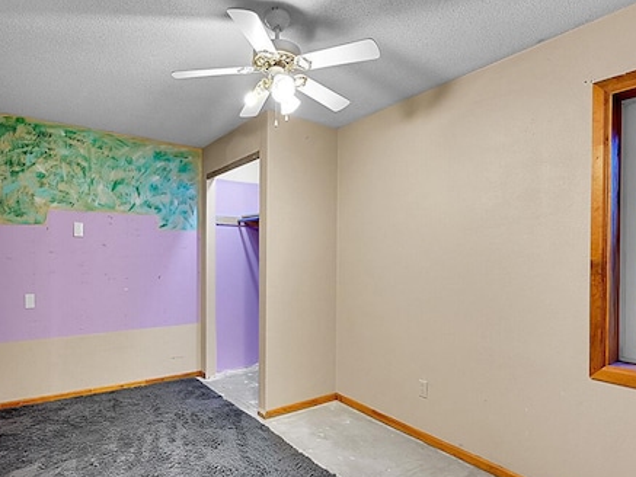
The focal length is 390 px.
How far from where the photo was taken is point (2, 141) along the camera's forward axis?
279cm

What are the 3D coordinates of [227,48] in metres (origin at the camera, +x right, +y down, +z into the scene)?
(-0.48, -0.96, 2.03)

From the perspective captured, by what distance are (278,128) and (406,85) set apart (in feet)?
3.06

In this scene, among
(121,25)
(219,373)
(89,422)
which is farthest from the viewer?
(219,373)

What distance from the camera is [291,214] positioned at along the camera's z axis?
9.88 feet

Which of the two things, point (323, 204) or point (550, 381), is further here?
point (323, 204)

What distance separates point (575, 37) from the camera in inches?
81.1

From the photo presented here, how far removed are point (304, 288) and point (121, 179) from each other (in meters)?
1.87

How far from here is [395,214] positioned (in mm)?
2851

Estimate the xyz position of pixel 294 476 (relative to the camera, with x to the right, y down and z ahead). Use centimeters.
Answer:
(-14, 130, 206)

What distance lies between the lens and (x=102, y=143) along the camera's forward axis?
10.6 ft

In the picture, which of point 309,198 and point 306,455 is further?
point 309,198

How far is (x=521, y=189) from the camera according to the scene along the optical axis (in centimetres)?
222

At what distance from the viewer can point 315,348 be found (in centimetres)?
313

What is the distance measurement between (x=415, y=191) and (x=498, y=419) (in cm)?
145

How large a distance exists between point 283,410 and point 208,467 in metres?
0.87

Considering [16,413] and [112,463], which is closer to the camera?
[112,463]

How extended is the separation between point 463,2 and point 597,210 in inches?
43.4

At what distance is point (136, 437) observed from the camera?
2389 mm

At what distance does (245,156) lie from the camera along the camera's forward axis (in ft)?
10.4

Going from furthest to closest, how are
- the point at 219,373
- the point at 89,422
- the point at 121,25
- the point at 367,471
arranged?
the point at 219,373, the point at 89,422, the point at 367,471, the point at 121,25

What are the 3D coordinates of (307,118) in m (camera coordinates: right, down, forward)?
(-0.10, -0.92, 3.10)

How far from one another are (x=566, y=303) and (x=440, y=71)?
144 cm
